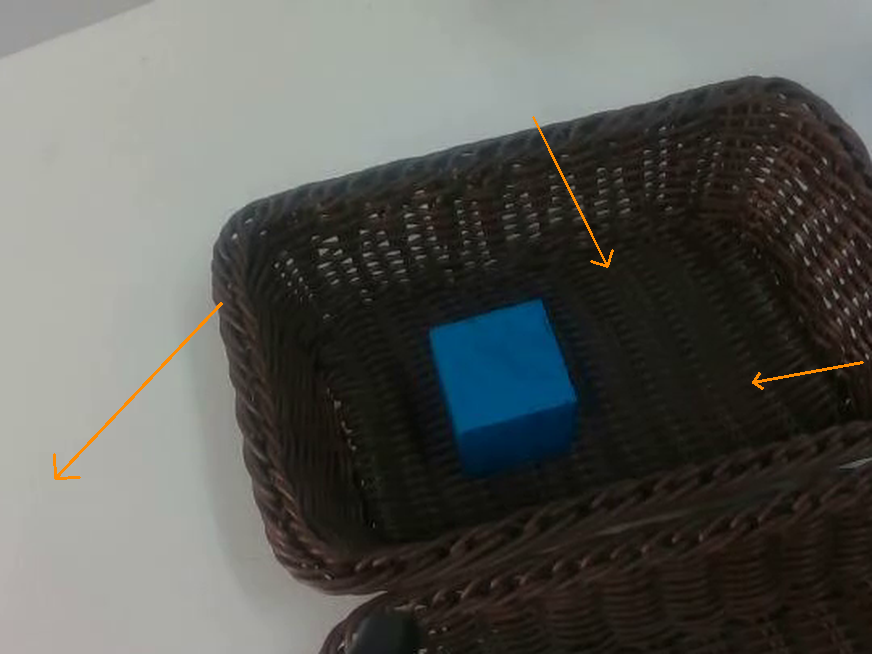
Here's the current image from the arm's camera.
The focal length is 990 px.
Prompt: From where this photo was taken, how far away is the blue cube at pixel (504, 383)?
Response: 39.6 cm

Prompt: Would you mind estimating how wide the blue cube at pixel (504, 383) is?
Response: 5.1 cm

